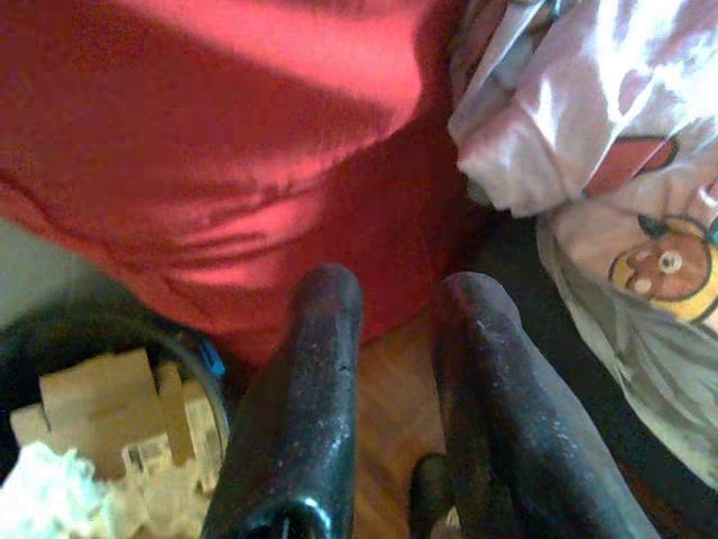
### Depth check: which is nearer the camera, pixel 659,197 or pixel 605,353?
pixel 659,197

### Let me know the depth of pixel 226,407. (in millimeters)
460

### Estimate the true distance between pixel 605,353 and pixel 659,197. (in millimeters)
188

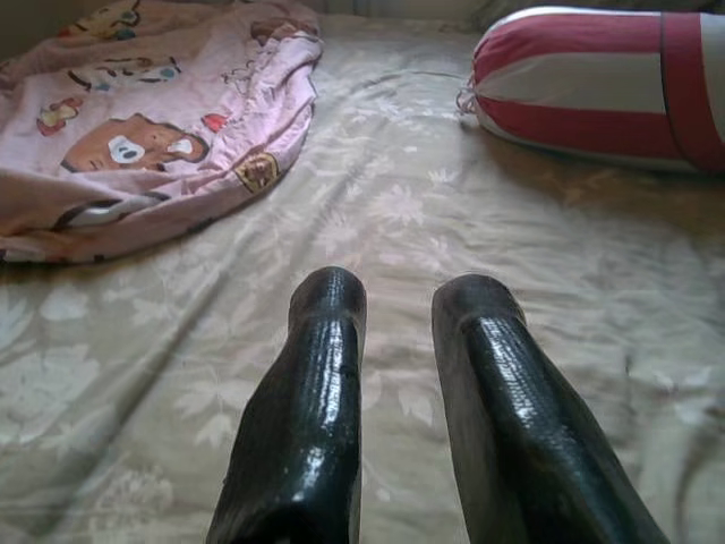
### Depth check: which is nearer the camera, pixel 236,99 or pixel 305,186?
pixel 305,186

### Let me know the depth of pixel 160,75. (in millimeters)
909

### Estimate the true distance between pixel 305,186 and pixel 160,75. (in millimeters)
487

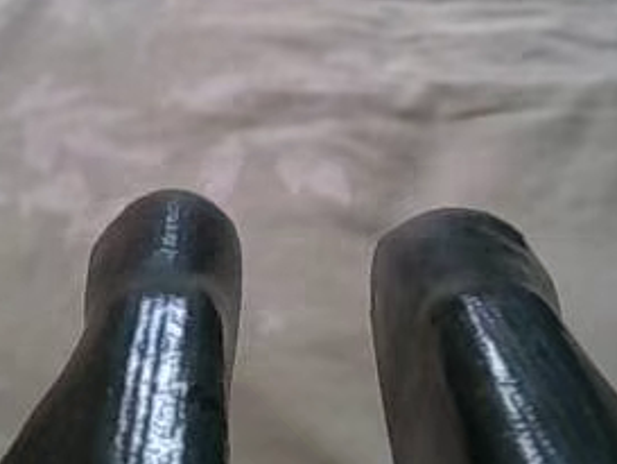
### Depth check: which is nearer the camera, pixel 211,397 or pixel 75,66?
pixel 211,397

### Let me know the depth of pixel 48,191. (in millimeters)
403

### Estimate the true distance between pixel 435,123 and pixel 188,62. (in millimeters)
134

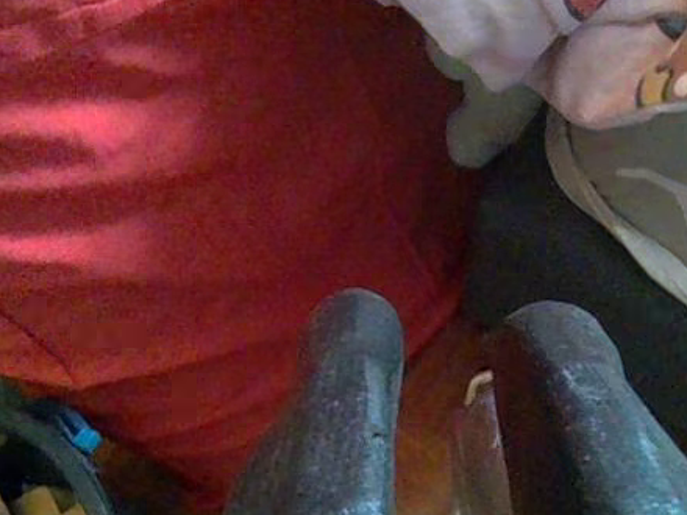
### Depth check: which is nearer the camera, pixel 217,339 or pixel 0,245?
pixel 0,245

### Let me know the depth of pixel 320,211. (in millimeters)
410

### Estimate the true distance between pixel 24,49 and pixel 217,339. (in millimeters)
215

